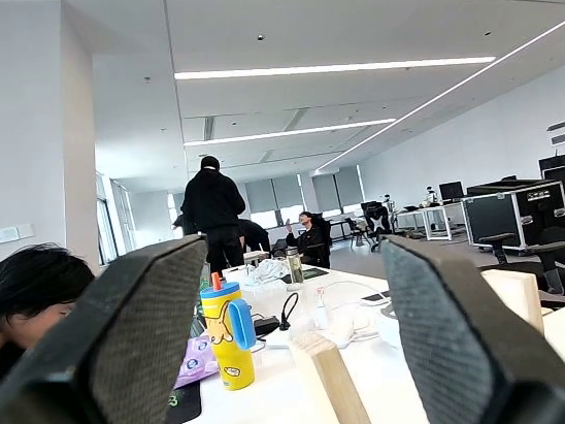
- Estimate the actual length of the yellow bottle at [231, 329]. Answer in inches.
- 8.3 inches
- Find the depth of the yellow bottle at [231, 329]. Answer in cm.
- 62.7 centimetres
